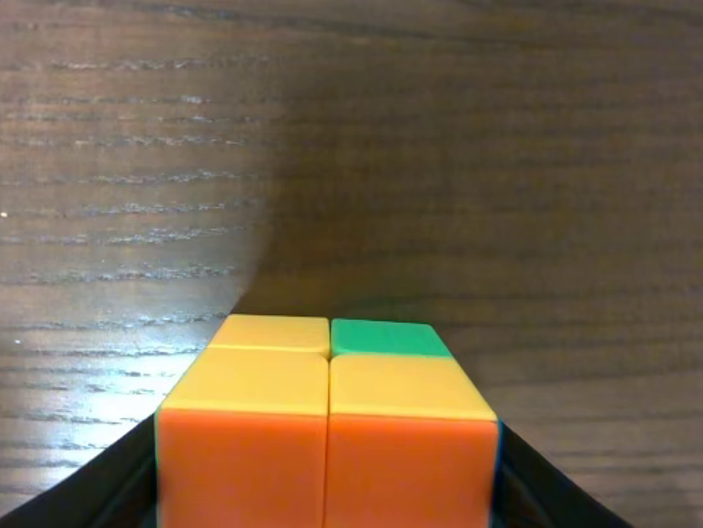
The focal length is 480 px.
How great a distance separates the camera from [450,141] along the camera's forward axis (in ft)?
0.368

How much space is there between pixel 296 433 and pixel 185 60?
86mm

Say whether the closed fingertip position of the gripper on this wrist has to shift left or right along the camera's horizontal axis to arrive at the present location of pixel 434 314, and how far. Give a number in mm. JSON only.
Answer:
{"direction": "right", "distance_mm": 26}

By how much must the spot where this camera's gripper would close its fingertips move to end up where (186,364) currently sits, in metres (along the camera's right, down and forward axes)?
(-0.035, -0.009, 0.021)

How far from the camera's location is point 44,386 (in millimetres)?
115

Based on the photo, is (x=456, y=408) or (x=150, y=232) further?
(x=150, y=232)

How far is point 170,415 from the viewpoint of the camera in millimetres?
66

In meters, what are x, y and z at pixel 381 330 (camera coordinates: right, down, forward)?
(0.007, 0.015, 0.108)

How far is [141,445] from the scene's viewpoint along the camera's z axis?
0.238 ft

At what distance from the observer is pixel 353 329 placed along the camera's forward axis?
0.108 m

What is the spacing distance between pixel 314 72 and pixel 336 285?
0.050 m

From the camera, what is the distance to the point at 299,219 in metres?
0.113

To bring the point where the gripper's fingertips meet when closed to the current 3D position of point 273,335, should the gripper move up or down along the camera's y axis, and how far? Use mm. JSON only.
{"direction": "up", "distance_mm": 19}

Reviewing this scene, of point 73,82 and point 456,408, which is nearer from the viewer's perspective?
point 456,408

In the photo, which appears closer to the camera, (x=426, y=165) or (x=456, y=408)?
(x=456, y=408)

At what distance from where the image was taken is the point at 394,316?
0.386 ft

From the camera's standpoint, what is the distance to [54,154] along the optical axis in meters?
0.107

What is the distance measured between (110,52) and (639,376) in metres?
0.151

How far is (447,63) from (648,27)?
4.7 centimetres

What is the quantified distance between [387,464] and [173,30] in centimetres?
10.0

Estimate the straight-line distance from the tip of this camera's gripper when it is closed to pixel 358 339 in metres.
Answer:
0.021

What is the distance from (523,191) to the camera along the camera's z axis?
0.115m

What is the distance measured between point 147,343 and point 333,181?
0.061 metres

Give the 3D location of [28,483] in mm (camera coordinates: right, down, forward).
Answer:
(-85, 57, 119)

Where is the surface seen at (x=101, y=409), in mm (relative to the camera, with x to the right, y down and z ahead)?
(-63, 37, 117)
